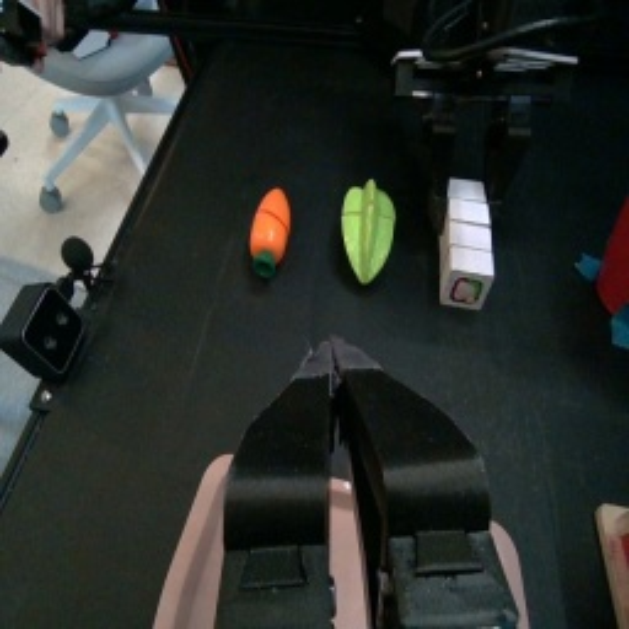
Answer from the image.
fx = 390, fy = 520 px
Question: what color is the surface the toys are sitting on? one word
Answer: black

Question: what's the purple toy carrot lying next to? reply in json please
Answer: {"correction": "the toy carrot is orange, not purple", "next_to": "a green leaf-shaped toy"}

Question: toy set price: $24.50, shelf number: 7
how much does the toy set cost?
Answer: $24.50

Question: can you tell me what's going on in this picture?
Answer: a black gripper points out over a dark table with a few toy food pieces and a row of white blocks on it, and part of an office chair shows in the background.

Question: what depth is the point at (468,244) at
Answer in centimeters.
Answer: 32.0

